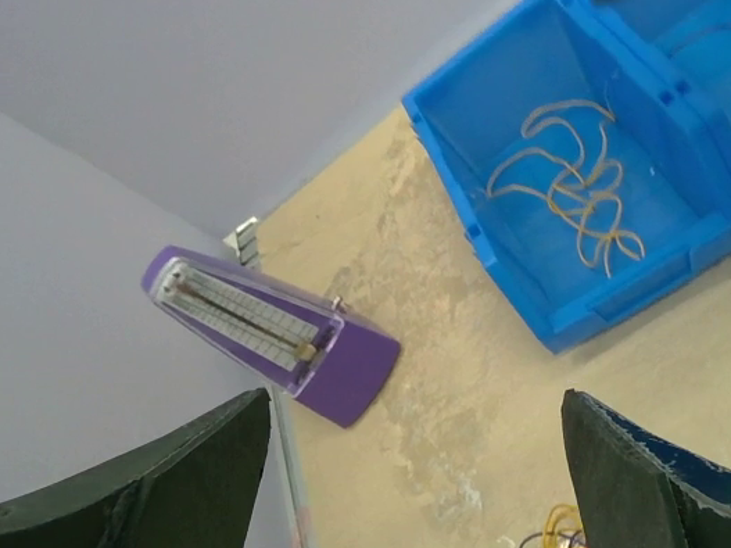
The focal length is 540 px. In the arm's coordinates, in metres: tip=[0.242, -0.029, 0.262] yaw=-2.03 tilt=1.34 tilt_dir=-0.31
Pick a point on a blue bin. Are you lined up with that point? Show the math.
Blue bin: pixel (548, 54)
Spot straight below the gripper: (645, 498)
Offset right in the image ~ -0.006 m
Offset up in the image ~ 0.349 m
Image right, in the arm's axes = (cos(yaw), sin(yaw)) = (cos(-2.03), sin(-2.03)) = (-0.443, -0.896)
Image up, in the arm's axes = (-sin(yaw), cos(yaw)) = (0.896, -0.443)
Move = offset right * image right + offset up * image up = -0.006 * (-0.443, -0.896) + 0.349 * (0.896, -0.443) = (0.315, -0.149) m
Goal = tip + move = (0.242, -0.029) + (0.315, -0.149) = (0.557, -0.178) m
Length of the move = sqrt(0.315**2 + (-0.149)**2) = 0.348 m
Lined up (within 0.02 m)? 0.348 >= 0.02, so no
